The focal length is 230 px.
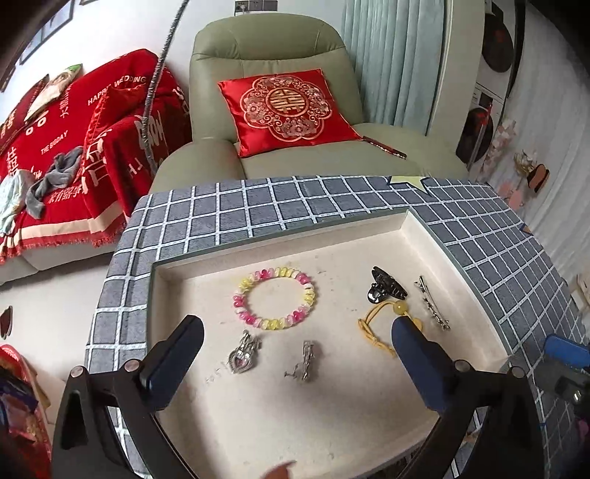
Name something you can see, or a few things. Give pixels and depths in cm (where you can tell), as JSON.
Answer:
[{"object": "silver hair clip", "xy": [431, 302], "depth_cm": 20.1}, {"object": "yellow cord bracelet", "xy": [376, 328]}, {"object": "white shallow tray", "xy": [280, 240], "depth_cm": 21.9}, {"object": "small silver earring", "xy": [306, 361], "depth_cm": 16.2}, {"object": "red cushion", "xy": [288, 111], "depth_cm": 63.9}, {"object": "green armchair", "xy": [258, 55]}]

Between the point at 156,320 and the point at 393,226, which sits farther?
the point at 393,226

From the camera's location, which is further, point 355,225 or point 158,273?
point 355,225

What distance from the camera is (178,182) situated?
0.427m

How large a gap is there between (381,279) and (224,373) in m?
0.159

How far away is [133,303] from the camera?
0.630ft

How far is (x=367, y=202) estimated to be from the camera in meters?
0.310

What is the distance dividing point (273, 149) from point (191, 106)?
0.477 m

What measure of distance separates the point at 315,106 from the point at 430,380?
0.814 m

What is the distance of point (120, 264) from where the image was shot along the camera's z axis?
0.218 metres

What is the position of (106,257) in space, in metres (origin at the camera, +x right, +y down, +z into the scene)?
(-1.009, 0.026, 0.890)

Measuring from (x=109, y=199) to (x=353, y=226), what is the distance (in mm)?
743

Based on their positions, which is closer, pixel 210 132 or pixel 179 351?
pixel 179 351

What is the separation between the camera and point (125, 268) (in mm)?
216

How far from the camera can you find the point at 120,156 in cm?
48.2

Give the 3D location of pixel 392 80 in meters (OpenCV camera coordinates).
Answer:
(0.431, -0.777, 0.750)

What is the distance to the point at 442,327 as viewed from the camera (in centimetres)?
18.1

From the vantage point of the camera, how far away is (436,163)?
58.9cm
